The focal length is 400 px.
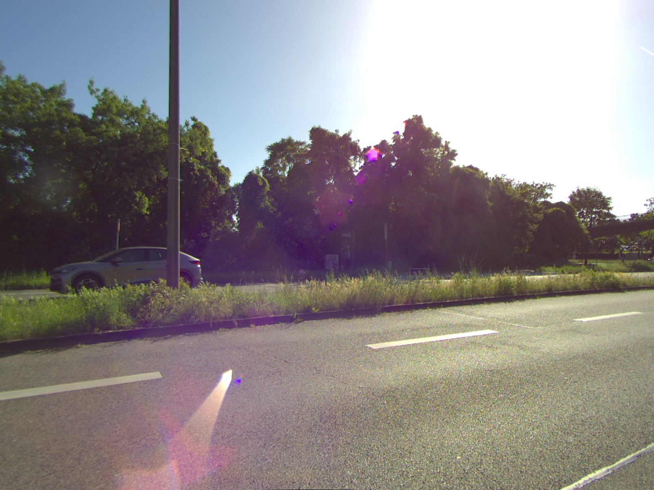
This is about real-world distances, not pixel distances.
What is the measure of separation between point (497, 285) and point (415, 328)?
262 inches

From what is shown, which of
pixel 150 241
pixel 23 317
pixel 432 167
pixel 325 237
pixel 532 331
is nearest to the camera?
pixel 23 317

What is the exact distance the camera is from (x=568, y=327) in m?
8.21

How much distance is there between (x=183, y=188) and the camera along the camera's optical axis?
2733 cm

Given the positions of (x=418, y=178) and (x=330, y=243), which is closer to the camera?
(x=330, y=243)

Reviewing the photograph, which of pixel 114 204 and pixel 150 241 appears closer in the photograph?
pixel 114 204

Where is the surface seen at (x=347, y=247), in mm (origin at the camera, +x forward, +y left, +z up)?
(26128, -1295, -153)

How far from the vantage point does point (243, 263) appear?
2879 cm

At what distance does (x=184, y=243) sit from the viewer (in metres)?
27.1

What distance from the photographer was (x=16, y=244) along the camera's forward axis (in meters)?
22.4

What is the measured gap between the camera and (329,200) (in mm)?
32178

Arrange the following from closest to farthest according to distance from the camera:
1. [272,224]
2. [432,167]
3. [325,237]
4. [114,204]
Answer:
[114,204] < [272,224] < [325,237] < [432,167]

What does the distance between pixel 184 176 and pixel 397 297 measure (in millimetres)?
22631

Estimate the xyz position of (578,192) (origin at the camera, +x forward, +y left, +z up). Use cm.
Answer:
(6101, -3739, 754)

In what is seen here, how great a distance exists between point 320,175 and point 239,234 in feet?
25.1

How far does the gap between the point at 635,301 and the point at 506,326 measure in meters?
7.56

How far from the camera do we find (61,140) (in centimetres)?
1995

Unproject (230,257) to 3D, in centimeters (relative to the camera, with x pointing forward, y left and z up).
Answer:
(2958, 714, -84)

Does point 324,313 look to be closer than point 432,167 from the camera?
Yes

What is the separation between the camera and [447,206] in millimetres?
37740

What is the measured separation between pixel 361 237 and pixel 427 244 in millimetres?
7643

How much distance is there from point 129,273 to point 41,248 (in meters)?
14.6

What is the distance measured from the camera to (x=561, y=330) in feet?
25.7
